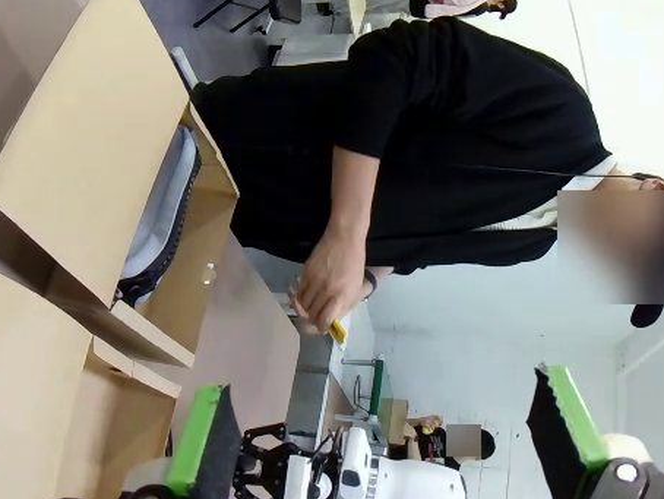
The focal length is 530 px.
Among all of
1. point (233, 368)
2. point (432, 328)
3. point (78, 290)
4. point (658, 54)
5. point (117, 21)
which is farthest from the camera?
point (432, 328)

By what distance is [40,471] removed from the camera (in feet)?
1.097

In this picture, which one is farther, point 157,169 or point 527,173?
point 527,173

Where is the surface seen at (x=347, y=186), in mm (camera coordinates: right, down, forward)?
(20, -85, 712)

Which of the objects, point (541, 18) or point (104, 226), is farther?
point (541, 18)

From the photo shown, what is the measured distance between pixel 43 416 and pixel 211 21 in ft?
6.886

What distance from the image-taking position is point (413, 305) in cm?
392.3

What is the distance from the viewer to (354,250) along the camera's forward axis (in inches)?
28.30

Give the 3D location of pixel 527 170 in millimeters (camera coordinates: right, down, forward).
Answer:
(298, -122, 768)

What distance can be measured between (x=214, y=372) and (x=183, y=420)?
12.0 centimetres

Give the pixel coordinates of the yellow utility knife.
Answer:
(337, 329)

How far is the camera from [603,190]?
2.519 feet

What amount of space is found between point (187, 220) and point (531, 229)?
55.6 cm

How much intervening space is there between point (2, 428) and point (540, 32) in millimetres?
3487

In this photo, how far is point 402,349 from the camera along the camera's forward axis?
4.156m

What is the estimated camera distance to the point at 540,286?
11.361ft

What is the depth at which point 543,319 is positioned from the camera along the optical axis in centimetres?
379.3

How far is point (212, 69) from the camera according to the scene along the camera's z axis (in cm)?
216.8
